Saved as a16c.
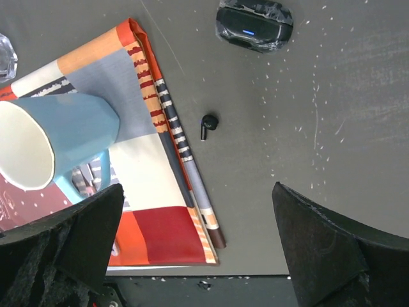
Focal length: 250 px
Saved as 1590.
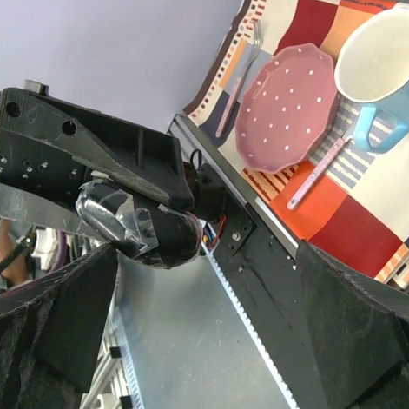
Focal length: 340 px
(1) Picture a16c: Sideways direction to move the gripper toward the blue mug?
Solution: left
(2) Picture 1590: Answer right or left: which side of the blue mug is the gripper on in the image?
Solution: left
